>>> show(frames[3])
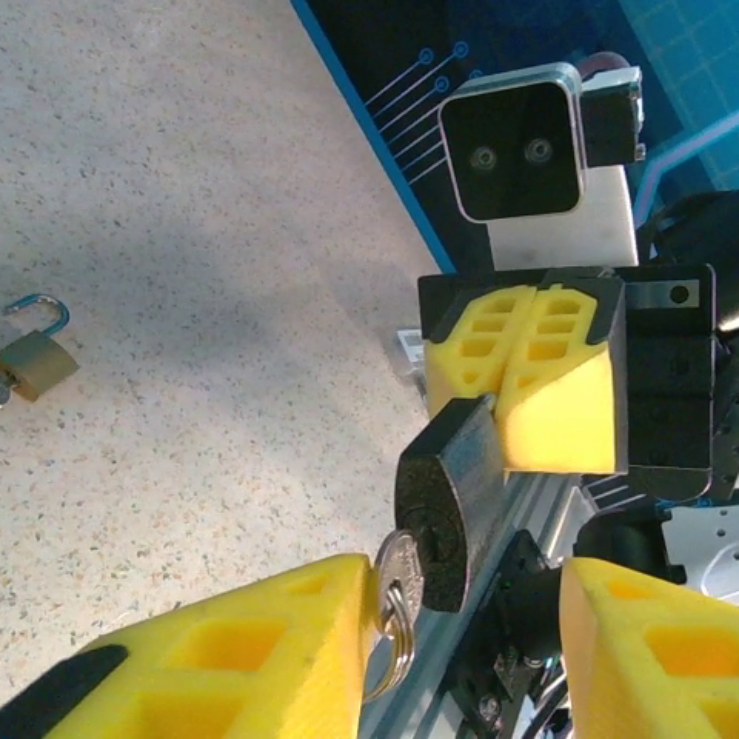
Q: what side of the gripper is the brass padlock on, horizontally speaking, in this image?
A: Left
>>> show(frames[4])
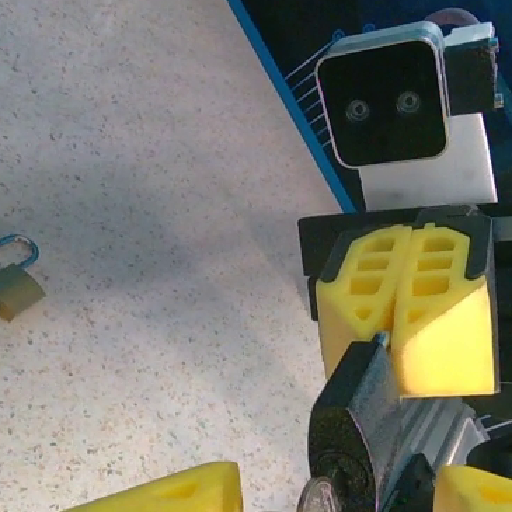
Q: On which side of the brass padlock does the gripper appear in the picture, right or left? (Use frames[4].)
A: Right
